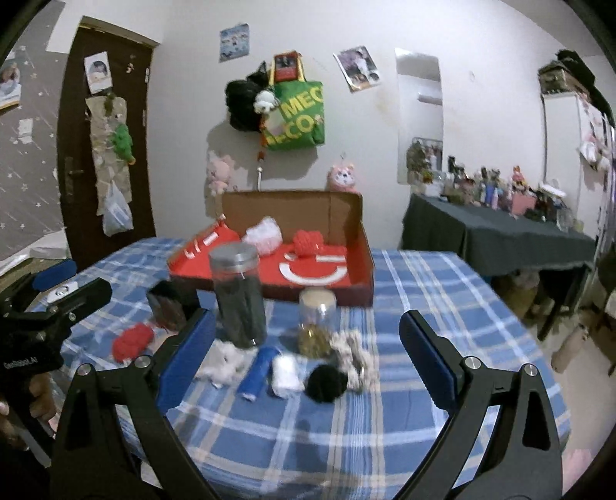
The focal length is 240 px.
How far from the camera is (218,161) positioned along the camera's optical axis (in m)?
1.350

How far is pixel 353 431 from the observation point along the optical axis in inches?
6.61

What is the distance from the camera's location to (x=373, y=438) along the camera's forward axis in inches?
6.19

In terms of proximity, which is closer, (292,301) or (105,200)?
(292,301)

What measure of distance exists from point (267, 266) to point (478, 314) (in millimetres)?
414

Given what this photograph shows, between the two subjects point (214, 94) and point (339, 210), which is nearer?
point (339, 210)

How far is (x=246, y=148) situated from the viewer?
135.0 cm

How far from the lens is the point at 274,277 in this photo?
1.470 feet

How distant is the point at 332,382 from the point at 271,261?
1.111 ft

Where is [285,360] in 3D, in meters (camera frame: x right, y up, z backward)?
(-0.022, -0.122, -0.232)

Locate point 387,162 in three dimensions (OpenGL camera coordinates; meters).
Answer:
(0.481, 0.492, -1.285)

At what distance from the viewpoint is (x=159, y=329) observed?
0.941 ft

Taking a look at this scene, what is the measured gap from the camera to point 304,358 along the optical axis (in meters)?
0.264

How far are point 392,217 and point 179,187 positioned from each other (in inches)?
57.39

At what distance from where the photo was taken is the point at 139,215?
4.702 ft

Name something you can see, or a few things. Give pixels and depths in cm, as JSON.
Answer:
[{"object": "white roll", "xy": [285, 375], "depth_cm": 21.3}, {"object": "black pom-pom", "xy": [326, 382], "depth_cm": 20.2}, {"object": "small jar", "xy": [317, 321], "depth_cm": 24.5}, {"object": "blue roll", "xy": [256, 371], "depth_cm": 22.7}]

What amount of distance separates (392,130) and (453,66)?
2.286 feet

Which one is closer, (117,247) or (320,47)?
(320,47)
